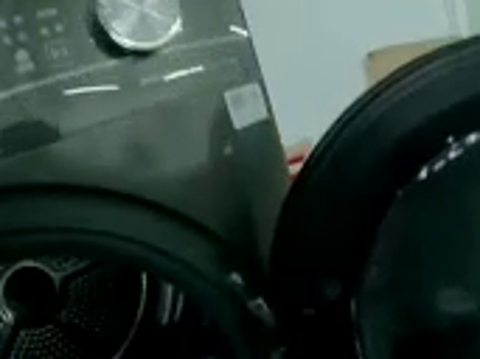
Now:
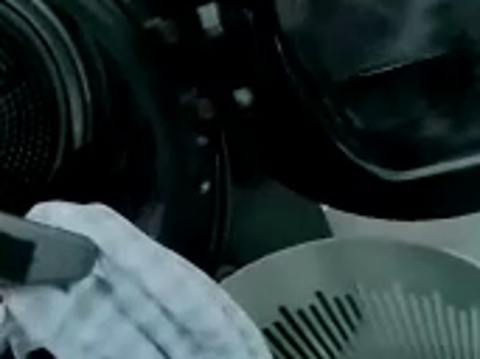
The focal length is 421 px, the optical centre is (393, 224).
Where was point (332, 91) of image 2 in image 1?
out of view
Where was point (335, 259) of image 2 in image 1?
out of view
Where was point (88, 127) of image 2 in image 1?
[165, 305]
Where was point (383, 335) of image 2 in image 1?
out of view
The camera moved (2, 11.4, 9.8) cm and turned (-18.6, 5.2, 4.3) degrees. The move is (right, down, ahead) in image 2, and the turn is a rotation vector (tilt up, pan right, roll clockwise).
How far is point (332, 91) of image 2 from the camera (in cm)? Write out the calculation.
In image 1: out of view, so can't triangulate
Depth by eye ≈ 28.2 cm
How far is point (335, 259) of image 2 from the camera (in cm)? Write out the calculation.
In image 1: out of view, so can't triangulate
Depth by eye ≈ 38.3 cm
